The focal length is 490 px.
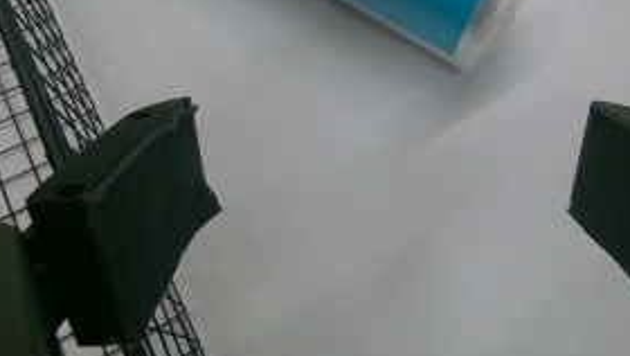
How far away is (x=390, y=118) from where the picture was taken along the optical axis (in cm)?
20.3

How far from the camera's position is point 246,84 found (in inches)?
8.24

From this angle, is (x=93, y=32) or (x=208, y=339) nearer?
(x=208, y=339)

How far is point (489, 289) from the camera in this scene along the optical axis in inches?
6.91

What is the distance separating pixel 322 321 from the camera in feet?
0.568

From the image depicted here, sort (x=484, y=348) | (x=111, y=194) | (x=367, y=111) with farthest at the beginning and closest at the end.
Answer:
(x=367, y=111) > (x=484, y=348) > (x=111, y=194)

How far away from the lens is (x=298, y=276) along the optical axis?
17.9 centimetres

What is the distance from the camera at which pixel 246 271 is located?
0.591 ft

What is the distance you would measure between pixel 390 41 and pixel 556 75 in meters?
0.077

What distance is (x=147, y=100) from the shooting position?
0.676 ft

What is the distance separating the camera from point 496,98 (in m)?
0.206

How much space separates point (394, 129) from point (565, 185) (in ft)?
0.242

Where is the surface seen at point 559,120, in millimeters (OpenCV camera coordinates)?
(106, -25, 202)

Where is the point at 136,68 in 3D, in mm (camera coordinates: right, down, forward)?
(-74, -46, 212)

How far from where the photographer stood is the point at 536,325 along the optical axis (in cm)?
17.0

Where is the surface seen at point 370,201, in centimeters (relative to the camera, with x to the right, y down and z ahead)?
(2.2, 0.9, 18.9)

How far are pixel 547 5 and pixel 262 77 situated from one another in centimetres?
14.2

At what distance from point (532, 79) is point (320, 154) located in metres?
0.101

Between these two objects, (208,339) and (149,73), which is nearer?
(208,339)

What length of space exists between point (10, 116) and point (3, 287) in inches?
6.70

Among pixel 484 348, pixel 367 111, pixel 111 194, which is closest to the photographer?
pixel 111 194

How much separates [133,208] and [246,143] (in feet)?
0.396
